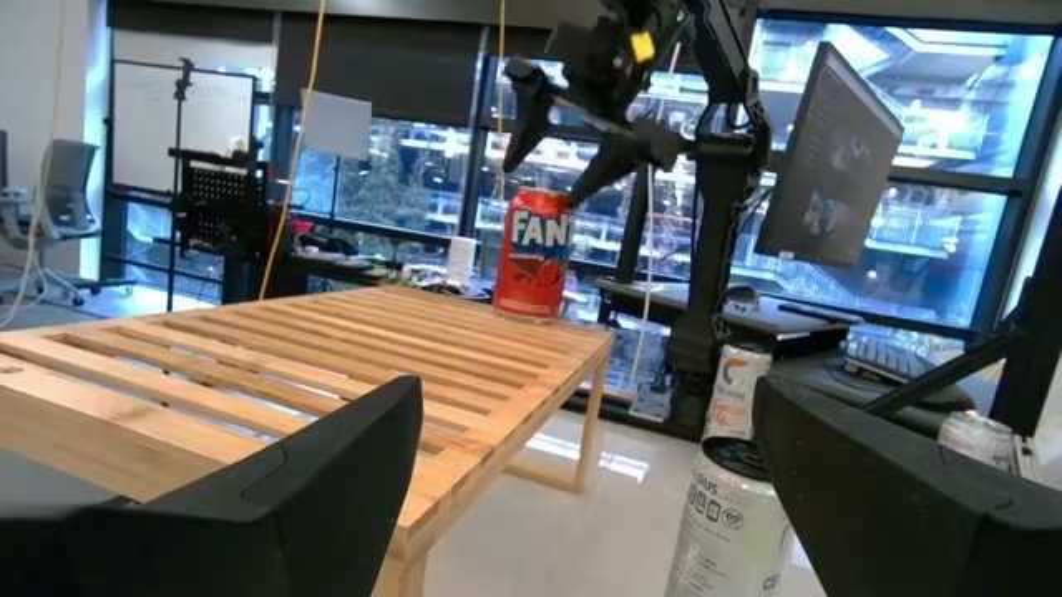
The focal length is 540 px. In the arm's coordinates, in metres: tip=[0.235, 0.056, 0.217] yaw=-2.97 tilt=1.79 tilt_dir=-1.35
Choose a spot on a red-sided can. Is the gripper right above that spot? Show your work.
Red-sided can: at (540, 223)
Spot straight below the gripper: below the image
Error right in the image ≈ -0.018 m
Error up in the image ≈ 0.390 m
Image right, in the arm's axes = (cos(yaw), sin(yaw)) = (cos(-2.97), sin(-2.97)) = (-0.985, -0.171)
Image up, in the arm's axes = (-sin(yaw), cos(yaw)) = (0.171, -0.985)
Move = error right * image right + error up * image up = -0.018 * (-0.985, -0.171) + 0.390 * (0.171, -0.985) = (0.084, -0.381) m
Target = tip + move = (0.235, 0.056) + (0.084, -0.381) = (0.319, -0.325) m
Distance to move = sqrt(0.084^2 + (-0.381)^2) = 0.390 m
Lined up (within 0.02 m)? 0.390 >= 0.02, so no
